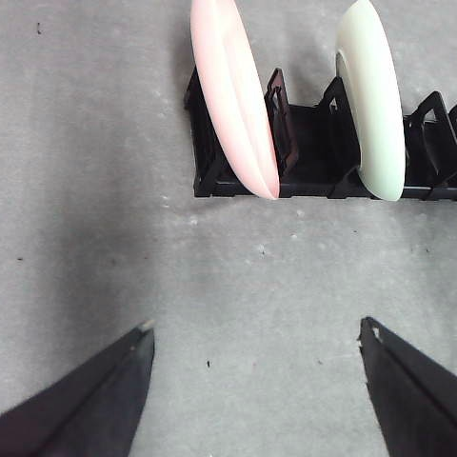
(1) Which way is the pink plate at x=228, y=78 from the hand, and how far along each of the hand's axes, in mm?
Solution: 22 left, then 64 up, then 224 forward
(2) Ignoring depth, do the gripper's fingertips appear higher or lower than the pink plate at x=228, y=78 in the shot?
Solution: lower
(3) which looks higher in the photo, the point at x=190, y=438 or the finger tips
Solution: the finger tips
